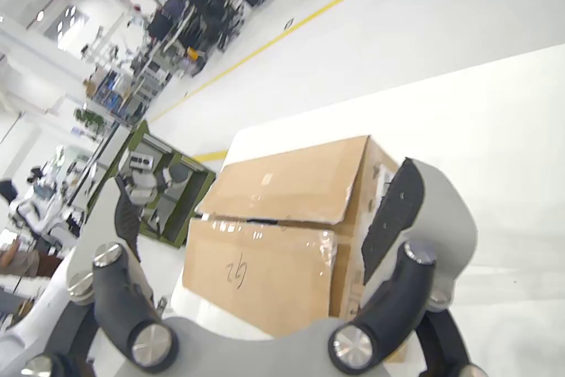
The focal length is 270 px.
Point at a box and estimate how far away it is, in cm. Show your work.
Pixel: (274, 254)
Opposite edges: (257, 327), (307, 147)
Apparent span = √((307 - 257)² + (327 - 147)²) = 187 px
Physical span ≈ 24.5 cm
Depth = focal length · physical span / apparent span = 270 · 24.5 / 187 = 35.4 cm
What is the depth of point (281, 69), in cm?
262.8
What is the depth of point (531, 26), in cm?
100.5
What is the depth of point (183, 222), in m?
1.925
